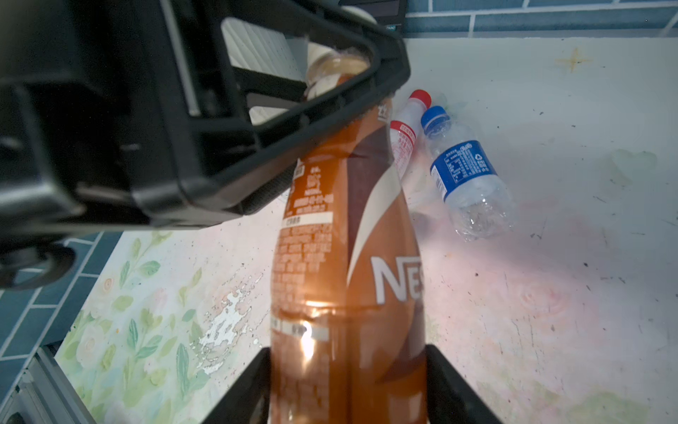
- For a person facing the camera, which one is on their right, the brown bottle at pixel x=347, y=289 or the blue-capped bottle at pixel x=474, y=192?
- The brown bottle.
- If I nudge the blue-capped bottle at pixel x=474, y=192 horizontally to decrease its separation from the gripper, does it move left or right?
- Left.
- If paint floods the photo upward from the bottom, does the brown bottle at pixel x=347, y=289 stay clear of it longer than the blue-capped bottle at pixel x=474, y=192?
- No.
